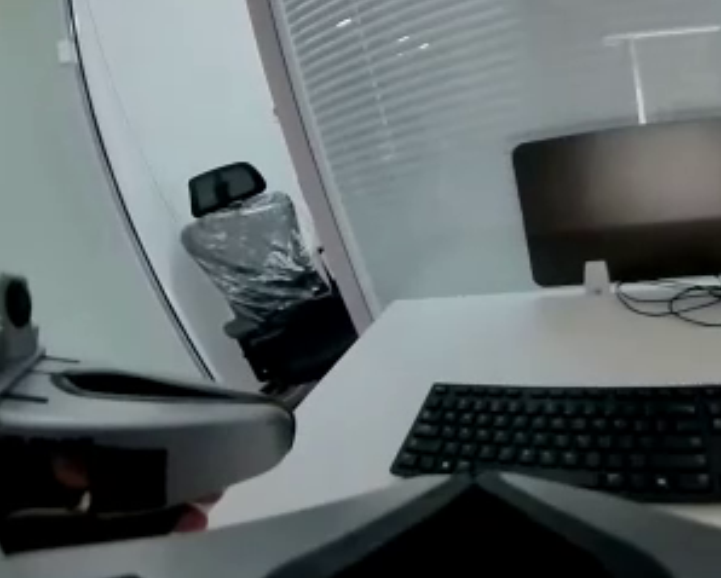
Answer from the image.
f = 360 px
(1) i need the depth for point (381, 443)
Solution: Approximately 40.1 cm.
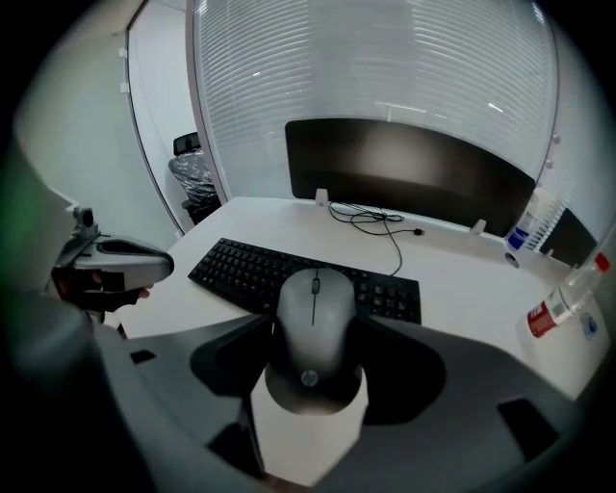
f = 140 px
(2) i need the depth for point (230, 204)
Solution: Approximately 53.7 cm.
